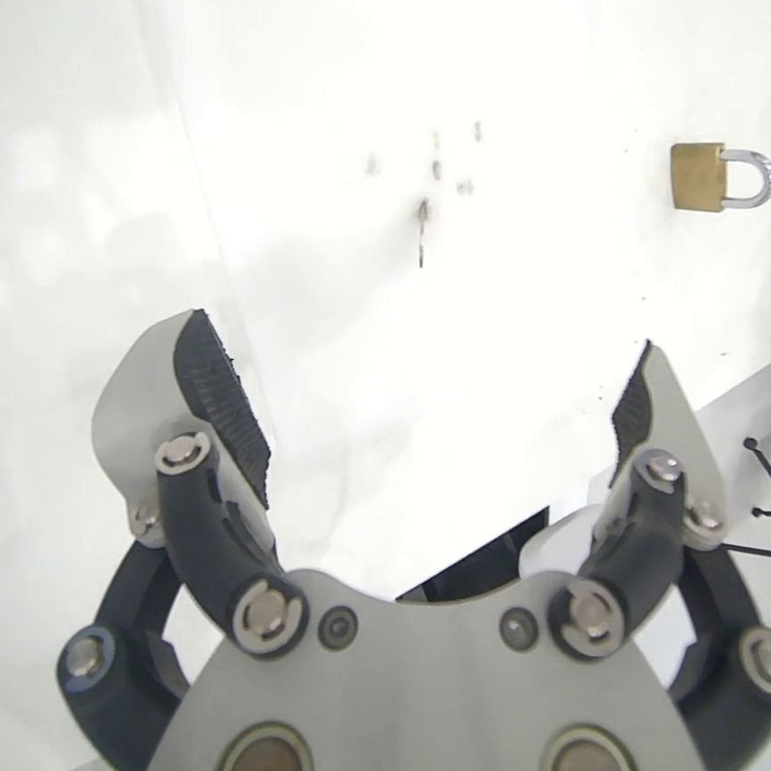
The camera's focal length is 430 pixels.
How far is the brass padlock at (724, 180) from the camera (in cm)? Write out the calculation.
Real size ≈ 4.0 cm
Edge pixels: (724, 144), (724, 209)
Apparent size = 209 - 144 = 65 px
Depth = focal length · real size / apparent size = 430 · 4.0 / 65 = 26.5 cm
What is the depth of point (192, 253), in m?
0.162
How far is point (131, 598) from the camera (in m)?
0.073
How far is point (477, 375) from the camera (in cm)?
25.8
